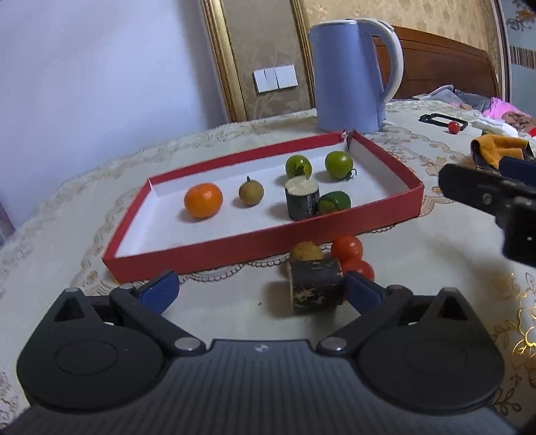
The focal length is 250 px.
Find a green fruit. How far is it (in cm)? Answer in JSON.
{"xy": [298, 165], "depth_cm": 29.3}
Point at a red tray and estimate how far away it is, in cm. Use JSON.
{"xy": [157, 237], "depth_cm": 27.2}
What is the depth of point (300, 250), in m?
0.183
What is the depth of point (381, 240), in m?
0.201
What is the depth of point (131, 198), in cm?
39.0
